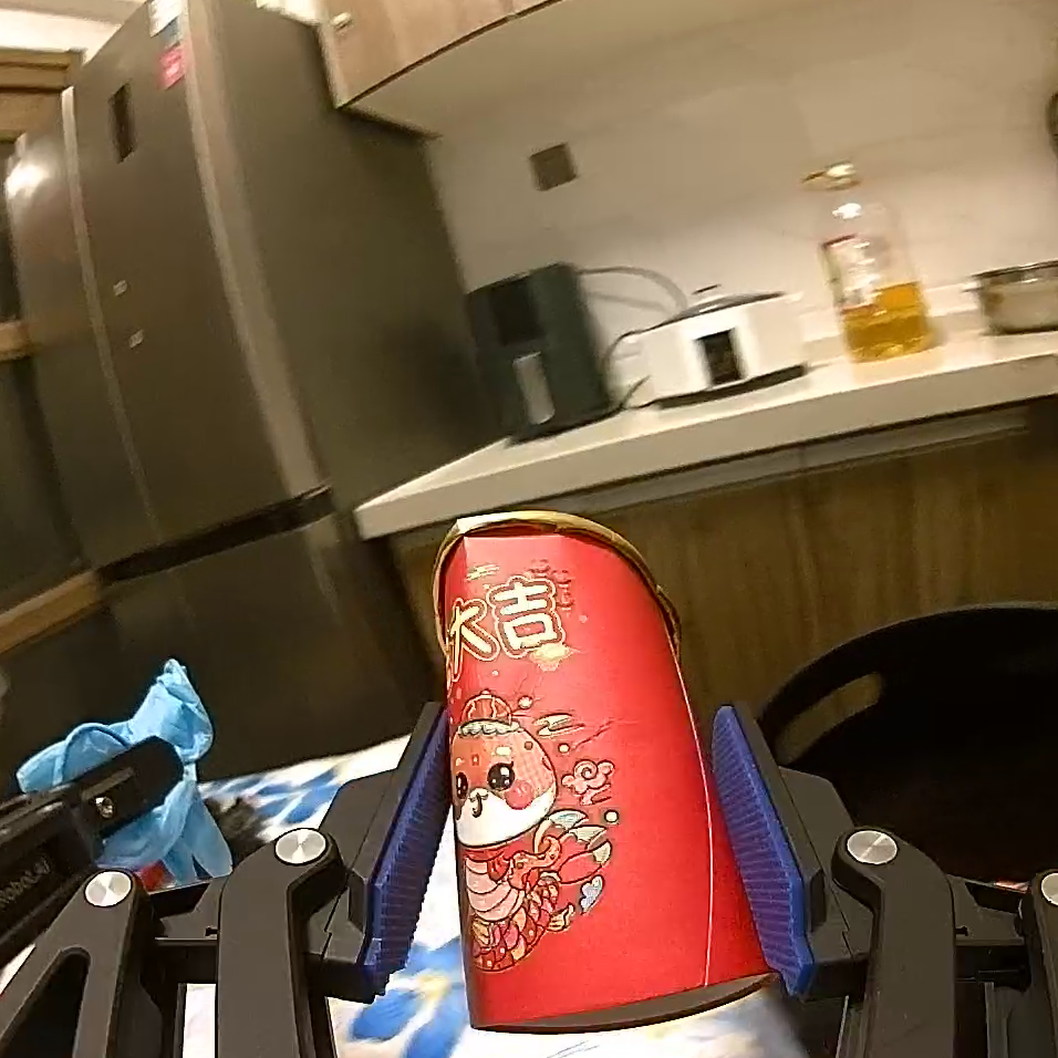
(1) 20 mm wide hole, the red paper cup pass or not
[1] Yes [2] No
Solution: [2] No
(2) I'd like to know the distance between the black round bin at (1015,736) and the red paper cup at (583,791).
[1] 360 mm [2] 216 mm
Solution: [1] 360 mm
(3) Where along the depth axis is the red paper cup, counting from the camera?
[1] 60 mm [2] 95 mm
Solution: [2] 95 mm
